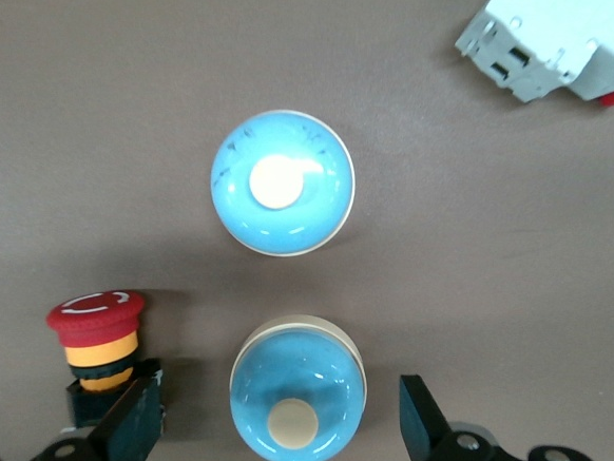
How far into the scene is the spot at pixel (132, 254), counting from the camera (inches)?
approximately 7.6in
Nearer to camera: the spot at pixel (171, 346), or the spot at pixel (501, 63)?
the spot at pixel (501, 63)
How far away does the spot at pixel (262, 419) sit from the point where this was shot (inches)?
approximately 6.4in
distance camera the spot at pixel (565, 342)
Answer in inches.
approximately 7.5in
